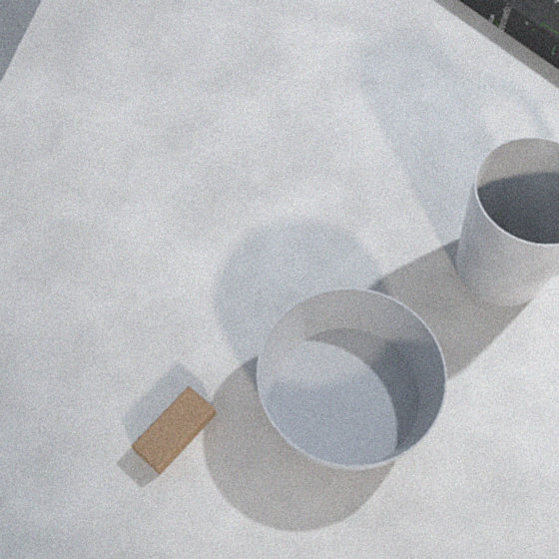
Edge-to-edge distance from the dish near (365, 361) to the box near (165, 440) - 3.3 cm
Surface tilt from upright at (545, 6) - 90 degrees
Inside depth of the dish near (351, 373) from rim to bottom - 3.9 cm
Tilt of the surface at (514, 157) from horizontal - 87 degrees
